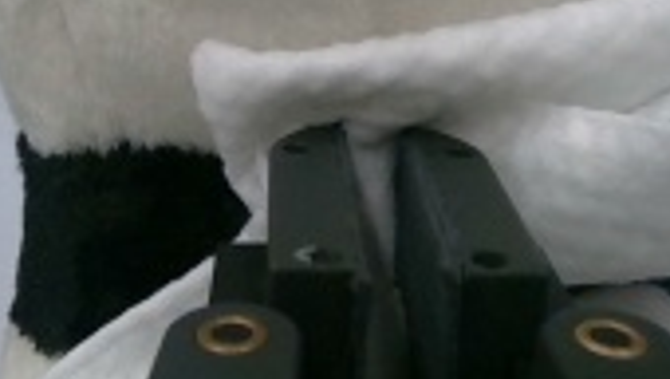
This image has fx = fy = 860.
The estimated depth of the folded white wipe at column 632, row 136 from the camera is 0.098 m.
In the real scene, the folded white wipe at column 632, row 136 and pixel column 652, row 333 are separated by 0.033 m, point to point.
In this image, the depth of pixel column 604, row 357 is roughly 0.068 m.
The distance of pixel column 604, row 357 from pixel column 258, row 321 is about 0.027 m.
As far as I can tell, pixel column 415, row 246 is 0.090 m from the camera.
Pixel column 553, row 357 has a depth from the camera of 0.068 m.
